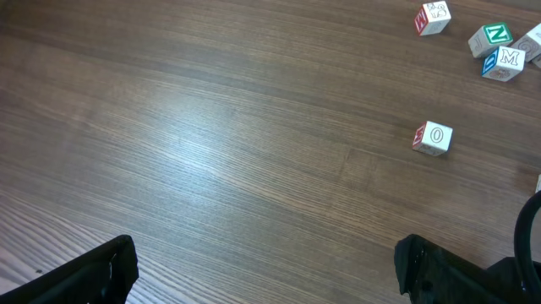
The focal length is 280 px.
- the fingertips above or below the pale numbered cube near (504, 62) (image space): below
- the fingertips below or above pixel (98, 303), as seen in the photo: above
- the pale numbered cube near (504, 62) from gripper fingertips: 41.2cm
